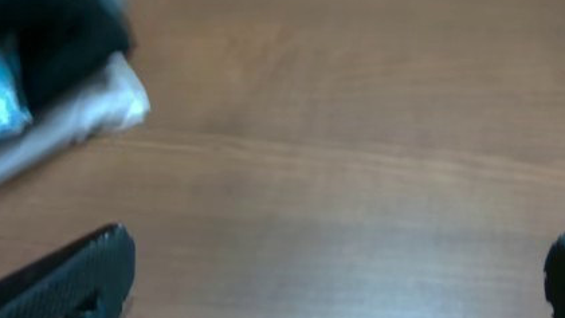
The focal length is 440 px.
**Question:** Tell me whether the cloth located at <105, 106> is left or right of the end effector. Use a full sentence.
**Answer:** The cloth located at <105, 106> lies to the gripper's left.

**Question:** How far ahead along the tool axis is the cloth located at <105, 106> from the TCP? Use a full sentence.
**Answer:** The approach-axis offset between the TCP and the cloth located at <105, 106> is 9.1 in.

